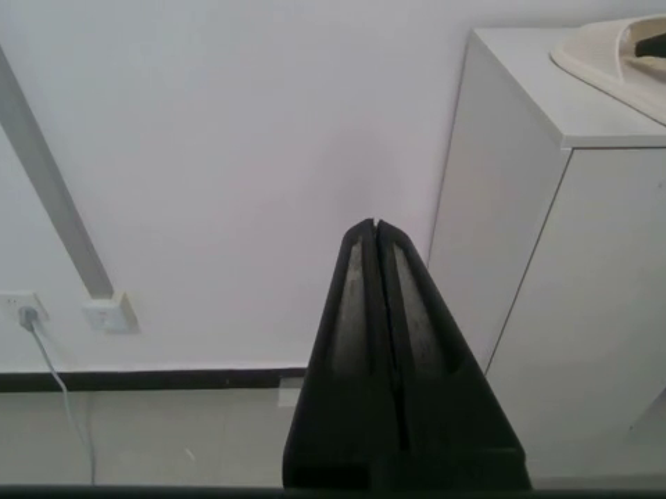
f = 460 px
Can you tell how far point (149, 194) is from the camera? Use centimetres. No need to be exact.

67 centimetres.

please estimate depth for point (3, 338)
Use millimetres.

Roughly 894 millimetres.

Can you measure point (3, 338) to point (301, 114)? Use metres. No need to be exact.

I get 0.76 metres.

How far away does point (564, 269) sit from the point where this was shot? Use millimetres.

390 millimetres or so.

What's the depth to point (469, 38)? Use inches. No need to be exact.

The camera is 21 inches from point (469, 38).

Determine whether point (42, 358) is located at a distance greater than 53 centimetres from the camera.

yes

